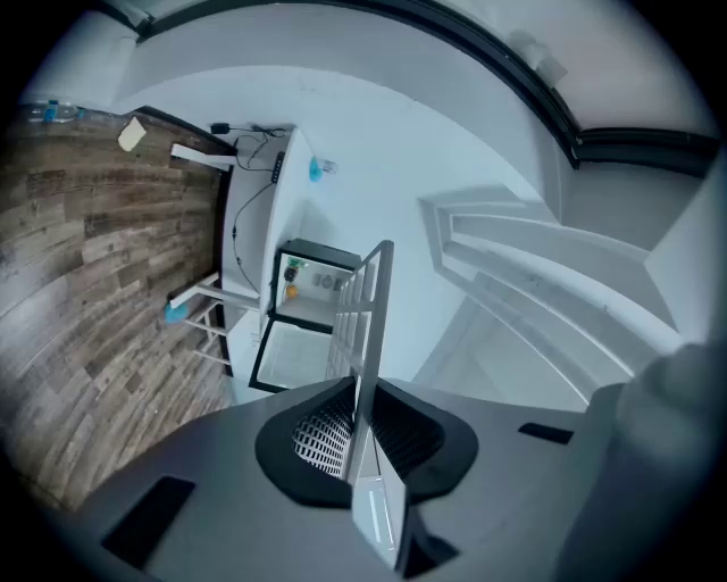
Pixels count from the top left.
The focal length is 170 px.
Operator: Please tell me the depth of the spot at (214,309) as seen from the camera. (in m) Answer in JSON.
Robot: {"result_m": 1.42}
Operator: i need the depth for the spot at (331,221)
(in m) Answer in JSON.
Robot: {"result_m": 1.30}
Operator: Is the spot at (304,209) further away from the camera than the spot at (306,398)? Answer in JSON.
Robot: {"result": true}
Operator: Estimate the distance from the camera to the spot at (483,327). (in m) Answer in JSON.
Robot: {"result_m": 1.99}
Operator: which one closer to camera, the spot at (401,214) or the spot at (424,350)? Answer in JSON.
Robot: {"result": "spot at (401,214)"}
